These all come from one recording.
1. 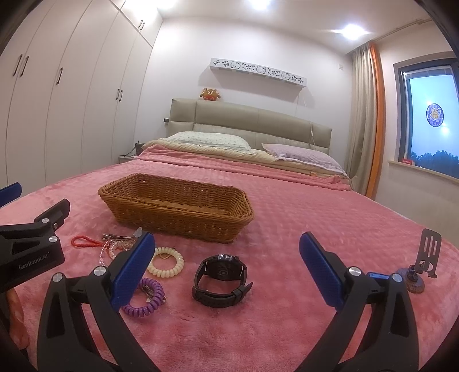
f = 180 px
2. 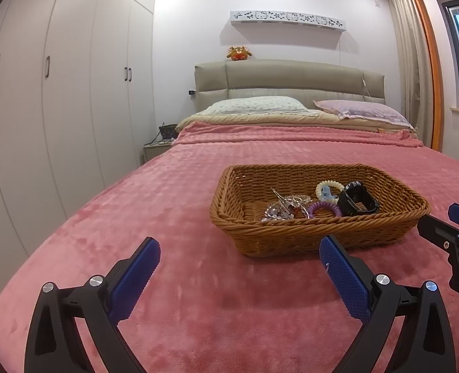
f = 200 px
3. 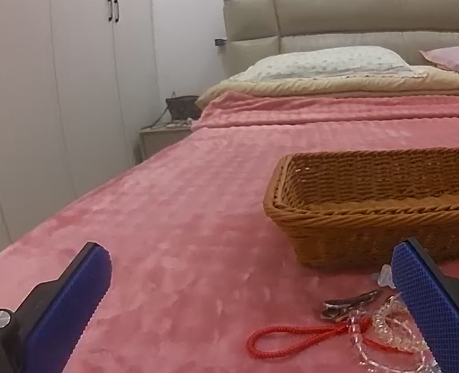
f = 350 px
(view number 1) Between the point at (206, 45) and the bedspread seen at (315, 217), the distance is 230.6 centimetres.
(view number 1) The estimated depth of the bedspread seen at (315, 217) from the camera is 48.1 centimetres.
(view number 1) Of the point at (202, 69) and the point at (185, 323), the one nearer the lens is the point at (185, 323).
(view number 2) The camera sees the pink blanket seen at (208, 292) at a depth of 17.6 centimetres.
